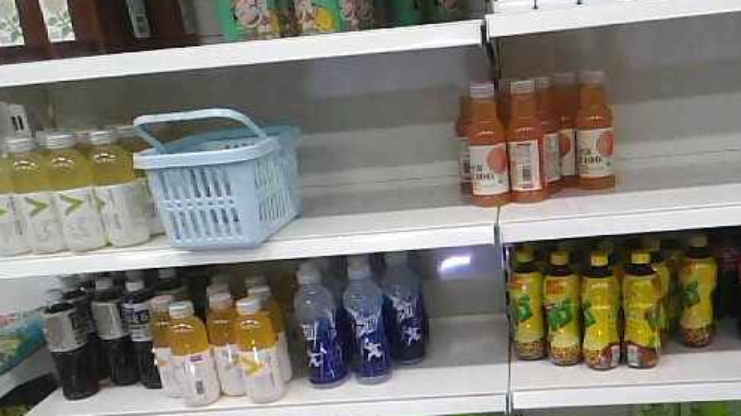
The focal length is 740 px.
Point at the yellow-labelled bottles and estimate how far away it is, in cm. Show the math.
Location: (602, 306)
Edges: (601, 250), (601, 368)
Span in pixels = 368 - 250 = 118 px
Actual span ≈ 20.9 cm
Distance from the camera = focal length * actual span / span in pixels = 740 * 20.9 / 118 = 131.1 cm
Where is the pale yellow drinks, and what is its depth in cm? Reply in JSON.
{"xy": [66, 201], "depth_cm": 118.8}
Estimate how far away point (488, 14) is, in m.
1.172
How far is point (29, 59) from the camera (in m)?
1.148
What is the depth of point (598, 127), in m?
1.271
